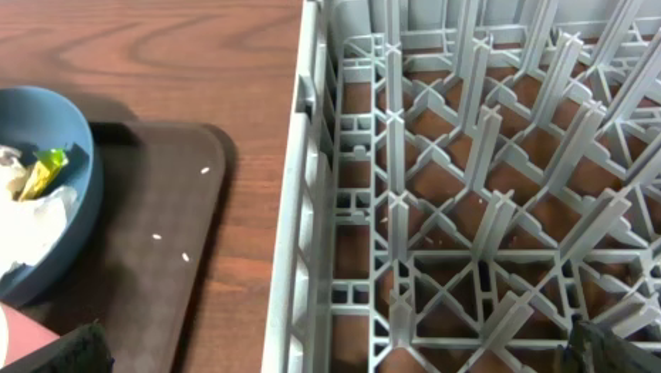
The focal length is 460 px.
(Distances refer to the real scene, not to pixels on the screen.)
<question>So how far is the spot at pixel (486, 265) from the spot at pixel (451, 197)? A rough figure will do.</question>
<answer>About 6 cm</answer>
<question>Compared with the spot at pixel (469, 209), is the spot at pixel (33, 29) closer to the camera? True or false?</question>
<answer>False</answer>
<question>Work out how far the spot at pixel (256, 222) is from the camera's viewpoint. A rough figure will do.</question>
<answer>About 34 cm</answer>
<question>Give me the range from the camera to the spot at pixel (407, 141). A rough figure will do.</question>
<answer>About 35 cm</answer>
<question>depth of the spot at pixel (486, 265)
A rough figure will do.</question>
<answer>About 29 cm</answer>
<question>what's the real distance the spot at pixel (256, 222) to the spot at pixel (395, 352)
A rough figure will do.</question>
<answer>About 14 cm</answer>
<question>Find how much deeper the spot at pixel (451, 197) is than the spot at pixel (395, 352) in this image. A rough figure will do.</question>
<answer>About 5 cm</answer>
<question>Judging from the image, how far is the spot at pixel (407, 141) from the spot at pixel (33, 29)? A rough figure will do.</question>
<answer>About 43 cm</answer>
